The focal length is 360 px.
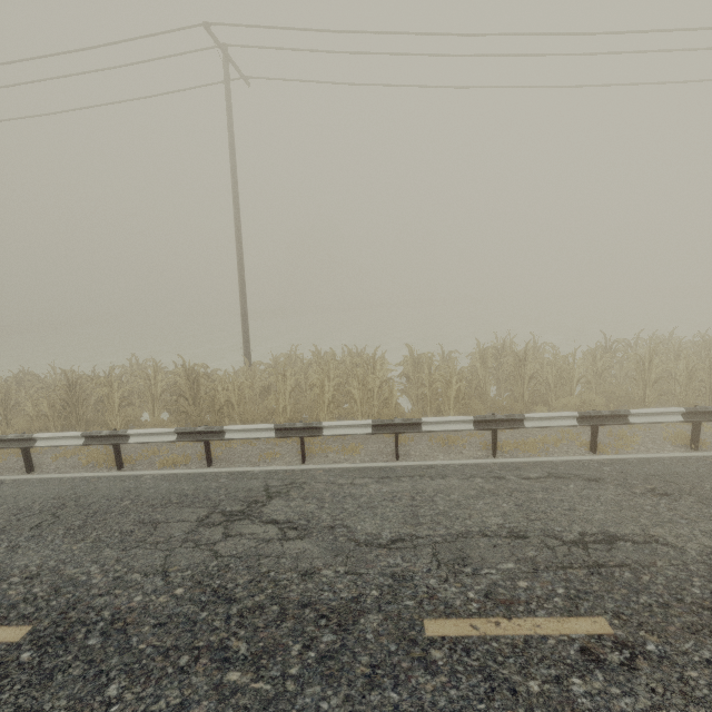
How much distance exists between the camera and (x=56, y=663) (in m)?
3.35

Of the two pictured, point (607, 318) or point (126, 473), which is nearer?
point (126, 473)

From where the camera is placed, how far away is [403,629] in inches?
138

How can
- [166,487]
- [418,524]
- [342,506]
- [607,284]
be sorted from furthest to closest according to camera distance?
1. [607,284]
2. [166,487]
3. [342,506]
4. [418,524]

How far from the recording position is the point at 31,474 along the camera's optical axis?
7734mm

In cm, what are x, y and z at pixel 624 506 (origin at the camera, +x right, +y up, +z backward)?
(395, -222, -524)

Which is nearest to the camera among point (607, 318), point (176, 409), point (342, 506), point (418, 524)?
point (418, 524)

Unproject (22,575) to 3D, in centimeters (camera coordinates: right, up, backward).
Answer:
(-420, -277, -449)

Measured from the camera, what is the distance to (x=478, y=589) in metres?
3.92

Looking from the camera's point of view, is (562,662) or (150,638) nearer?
(562,662)

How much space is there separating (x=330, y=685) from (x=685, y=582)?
3.90m

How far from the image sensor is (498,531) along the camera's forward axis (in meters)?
4.84

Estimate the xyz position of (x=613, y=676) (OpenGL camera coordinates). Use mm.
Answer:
(2160, -2692, -2986)

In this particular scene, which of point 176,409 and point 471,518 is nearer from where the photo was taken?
point 471,518

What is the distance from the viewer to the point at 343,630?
352cm

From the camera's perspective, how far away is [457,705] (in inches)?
112

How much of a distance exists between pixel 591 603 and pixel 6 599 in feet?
21.4

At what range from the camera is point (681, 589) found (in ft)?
12.4
